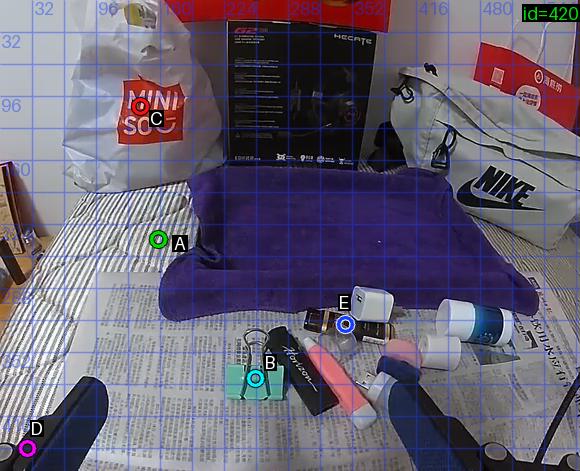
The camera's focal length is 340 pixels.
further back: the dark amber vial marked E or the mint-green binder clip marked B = The dark amber vial
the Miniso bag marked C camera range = 37 centimeters
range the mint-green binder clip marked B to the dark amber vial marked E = 9 centimeters
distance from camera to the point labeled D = 5 centimeters
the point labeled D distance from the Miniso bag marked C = 41 centimeters
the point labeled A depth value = 37 centimeters
